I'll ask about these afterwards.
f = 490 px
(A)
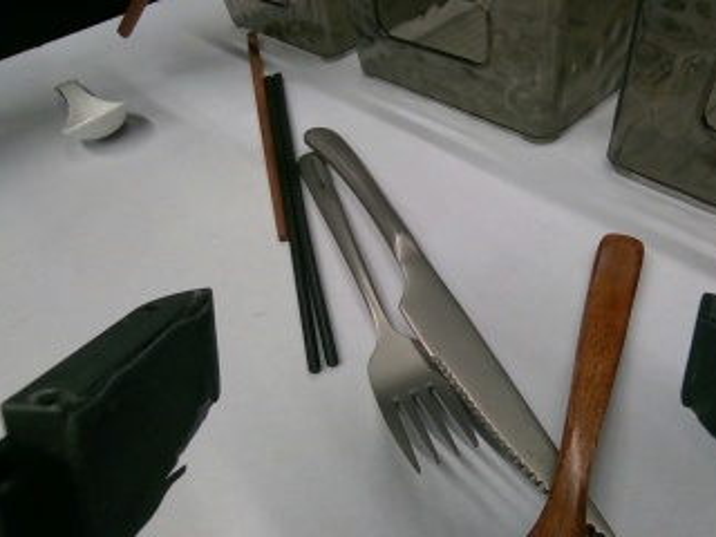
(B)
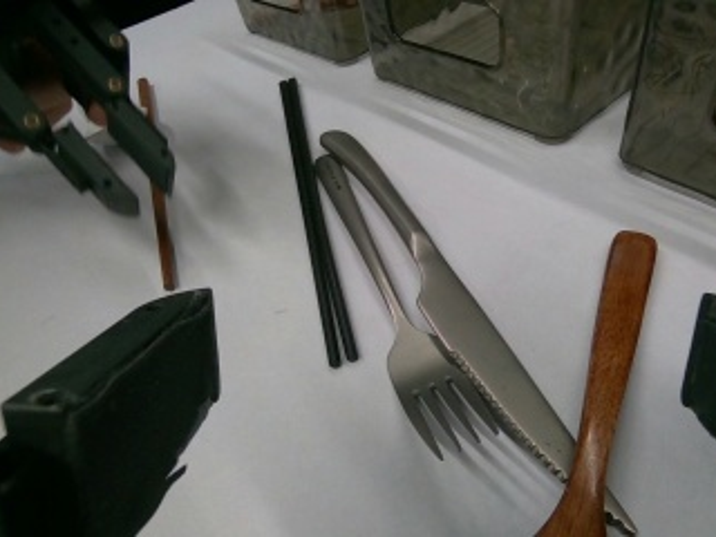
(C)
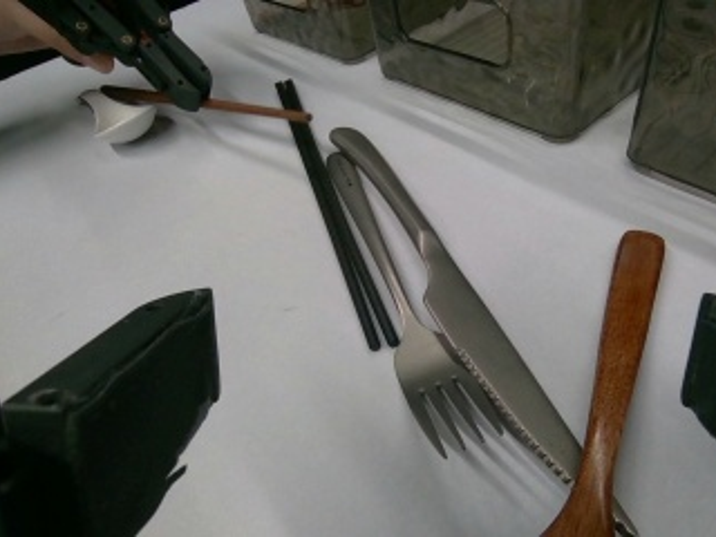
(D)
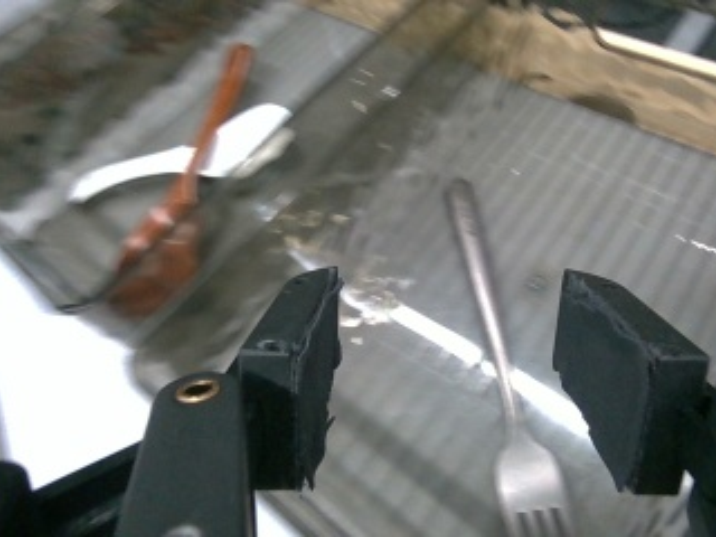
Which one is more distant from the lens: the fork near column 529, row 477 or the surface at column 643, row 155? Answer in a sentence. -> Out of the fork near column 529, row 477 and the surface at column 643, row 155, the one further from the camera is the surface at column 643, row 155.
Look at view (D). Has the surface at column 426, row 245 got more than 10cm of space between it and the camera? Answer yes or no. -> Yes.
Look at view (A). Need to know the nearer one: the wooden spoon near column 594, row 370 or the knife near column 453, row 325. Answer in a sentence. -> Of the knife near column 453, row 325 and the wooden spoon near column 594, row 370, the one nearer the lens is the wooden spoon.
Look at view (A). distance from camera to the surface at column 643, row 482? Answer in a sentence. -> Looking through the camera, the surface at column 643, row 482 is about 12.6cm away.
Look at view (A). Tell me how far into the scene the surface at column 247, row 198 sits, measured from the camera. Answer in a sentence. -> The camera is separated from the surface at column 247, row 198 by 25.6cm.
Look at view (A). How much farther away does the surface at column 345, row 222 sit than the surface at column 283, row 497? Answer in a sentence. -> Relative to the surface at column 283, row 497, the surface at column 345, row 222 is further back by 7.2cm.
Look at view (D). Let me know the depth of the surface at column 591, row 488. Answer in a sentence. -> The picture puts the surface at column 591, row 488 at a depth of 17.3cm.
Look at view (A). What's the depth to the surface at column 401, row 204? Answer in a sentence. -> From the lens, the surface at column 401, row 204 is about 22.5cm away.
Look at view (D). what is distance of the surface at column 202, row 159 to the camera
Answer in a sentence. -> Measured from the camera, the surface at column 202, row 159 is 27.6cm away.
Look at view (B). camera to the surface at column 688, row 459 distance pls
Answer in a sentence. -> The surface at column 688, row 459 is at a depth of 12.8cm.
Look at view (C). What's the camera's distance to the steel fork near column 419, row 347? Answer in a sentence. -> Looking through the camera, the steel fork near column 419, row 347 is about 17.3cm away.
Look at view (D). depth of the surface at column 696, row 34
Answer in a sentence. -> The camera's distance to the surface at column 696, row 34 comes out to 20.9cm.
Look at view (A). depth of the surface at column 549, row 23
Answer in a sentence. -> The z-distance from the camera to the surface at column 549, row 23 is 19.3cm.
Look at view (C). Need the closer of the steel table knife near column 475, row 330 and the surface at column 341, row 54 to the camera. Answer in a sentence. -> Comparing the steel table knife near column 475, row 330 with the surface at column 341, row 54, the nearer to the camera is the steel table knife near column 475, row 330.
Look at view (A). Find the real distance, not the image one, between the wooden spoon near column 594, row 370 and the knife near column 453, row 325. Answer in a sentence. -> The segment joining the wooden spoon near column 594, row 370 and the knife near column 453, row 325 has a length of 4.8cm.
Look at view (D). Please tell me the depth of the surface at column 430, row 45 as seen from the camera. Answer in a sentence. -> Relative to the camera, the surface at column 430, row 45 sits at a depth of 23.4cm.
